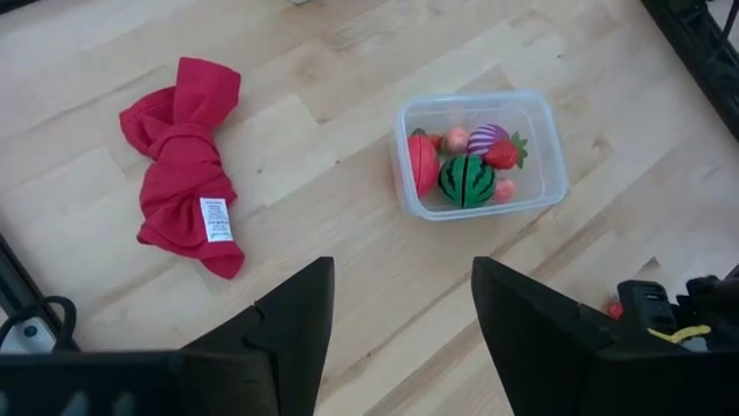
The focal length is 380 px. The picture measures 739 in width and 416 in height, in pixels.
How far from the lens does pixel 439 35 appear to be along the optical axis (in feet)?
1.561

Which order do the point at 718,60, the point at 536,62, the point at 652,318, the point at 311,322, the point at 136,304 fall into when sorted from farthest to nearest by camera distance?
the point at 718,60 → the point at 536,62 → the point at 136,304 → the point at 652,318 → the point at 311,322

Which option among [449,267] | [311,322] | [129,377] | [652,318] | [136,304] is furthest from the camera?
[449,267]

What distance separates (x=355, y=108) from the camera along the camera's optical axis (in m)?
0.435

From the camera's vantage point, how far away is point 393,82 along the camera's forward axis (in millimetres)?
451

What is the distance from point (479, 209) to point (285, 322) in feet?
1.028

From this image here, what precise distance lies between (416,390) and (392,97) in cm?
33.3

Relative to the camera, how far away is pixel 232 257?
351 mm

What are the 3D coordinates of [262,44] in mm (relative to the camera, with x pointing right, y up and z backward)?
(-124, 189, -421)

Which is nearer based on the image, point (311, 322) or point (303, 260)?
point (311, 322)

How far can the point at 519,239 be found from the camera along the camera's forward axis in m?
0.457

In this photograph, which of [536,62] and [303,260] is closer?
[303,260]

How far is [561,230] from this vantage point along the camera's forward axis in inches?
18.58

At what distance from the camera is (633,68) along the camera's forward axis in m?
0.542

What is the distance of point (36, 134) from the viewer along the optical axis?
0.358 metres

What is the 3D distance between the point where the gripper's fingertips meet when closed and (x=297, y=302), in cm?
4.2

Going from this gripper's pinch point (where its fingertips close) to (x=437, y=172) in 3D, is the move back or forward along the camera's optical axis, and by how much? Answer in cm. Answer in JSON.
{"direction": "forward", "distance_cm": 29.0}

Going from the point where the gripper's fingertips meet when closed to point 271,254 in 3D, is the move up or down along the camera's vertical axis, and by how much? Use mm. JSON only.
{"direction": "down", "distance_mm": 26}

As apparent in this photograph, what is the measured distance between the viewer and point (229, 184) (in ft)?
1.204

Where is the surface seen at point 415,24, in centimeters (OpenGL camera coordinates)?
(5.4, 23.6, -46.9)

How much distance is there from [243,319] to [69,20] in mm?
475

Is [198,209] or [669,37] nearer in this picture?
[198,209]

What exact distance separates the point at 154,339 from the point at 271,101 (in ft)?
0.885

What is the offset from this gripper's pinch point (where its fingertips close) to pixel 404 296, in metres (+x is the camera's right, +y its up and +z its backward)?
(0.025, -0.075, -0.305)

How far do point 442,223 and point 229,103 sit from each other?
0.263 meters

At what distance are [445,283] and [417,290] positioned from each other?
0.034 m

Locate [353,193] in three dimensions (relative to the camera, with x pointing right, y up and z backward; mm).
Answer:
(-21, 20, -419)
